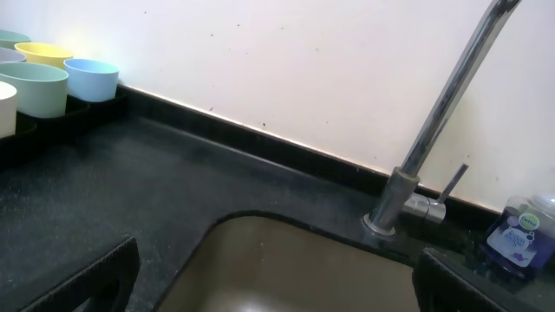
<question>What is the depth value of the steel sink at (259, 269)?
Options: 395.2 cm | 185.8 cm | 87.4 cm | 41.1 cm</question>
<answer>41.1 cm</answer>
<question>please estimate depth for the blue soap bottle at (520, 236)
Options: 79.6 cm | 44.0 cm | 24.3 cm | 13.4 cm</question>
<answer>44.0 cm</answer>
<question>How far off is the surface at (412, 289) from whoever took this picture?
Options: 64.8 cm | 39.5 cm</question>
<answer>39.5 cm</answer>
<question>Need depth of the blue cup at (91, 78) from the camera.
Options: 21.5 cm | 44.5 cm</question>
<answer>44.5 cm</answer>
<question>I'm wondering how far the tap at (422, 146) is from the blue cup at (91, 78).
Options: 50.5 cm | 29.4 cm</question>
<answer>50.5 cm</answer>
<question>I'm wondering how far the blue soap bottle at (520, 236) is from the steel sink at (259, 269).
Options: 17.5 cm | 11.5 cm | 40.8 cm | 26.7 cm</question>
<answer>40.8 cm</answer>
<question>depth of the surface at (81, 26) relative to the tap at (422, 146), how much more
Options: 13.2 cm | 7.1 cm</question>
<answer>13.2 cm</answer>
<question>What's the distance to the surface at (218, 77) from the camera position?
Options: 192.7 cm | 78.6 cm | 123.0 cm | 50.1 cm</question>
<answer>50.1 cm</answer>
